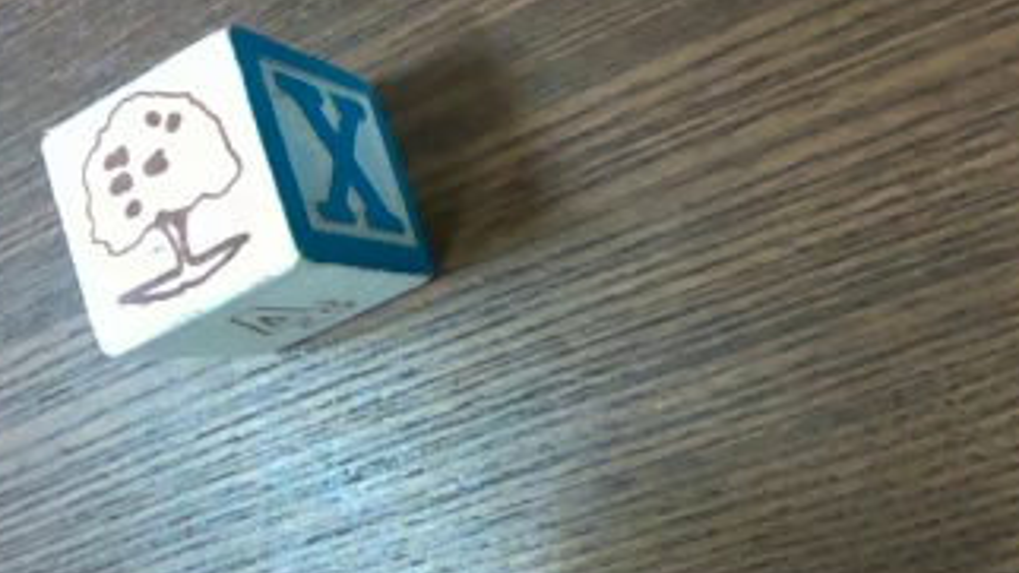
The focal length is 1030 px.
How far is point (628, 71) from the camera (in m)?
0.133
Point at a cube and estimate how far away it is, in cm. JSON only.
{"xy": [229, 185], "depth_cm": 11.5}
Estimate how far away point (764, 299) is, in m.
0.127
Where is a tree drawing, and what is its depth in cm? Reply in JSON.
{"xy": [159, 163], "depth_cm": 11.8}
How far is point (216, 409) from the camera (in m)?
0.153
